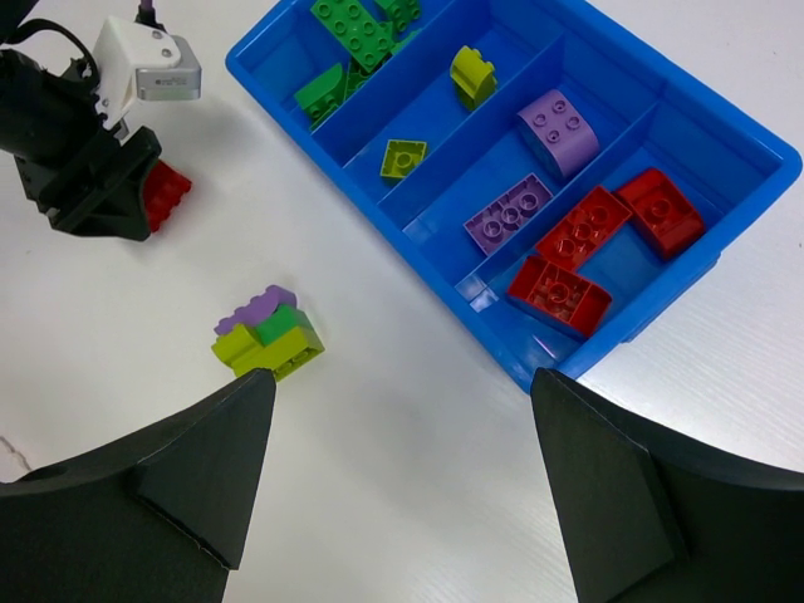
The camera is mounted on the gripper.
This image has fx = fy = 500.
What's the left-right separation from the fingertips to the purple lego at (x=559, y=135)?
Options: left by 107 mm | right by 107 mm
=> right by 107 mm
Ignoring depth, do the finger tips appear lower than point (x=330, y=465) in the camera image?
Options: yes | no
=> no
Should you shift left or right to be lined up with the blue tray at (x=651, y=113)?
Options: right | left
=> right
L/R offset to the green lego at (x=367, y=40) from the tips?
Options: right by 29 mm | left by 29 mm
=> left by 29 mm
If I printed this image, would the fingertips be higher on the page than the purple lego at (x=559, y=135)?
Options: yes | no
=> no
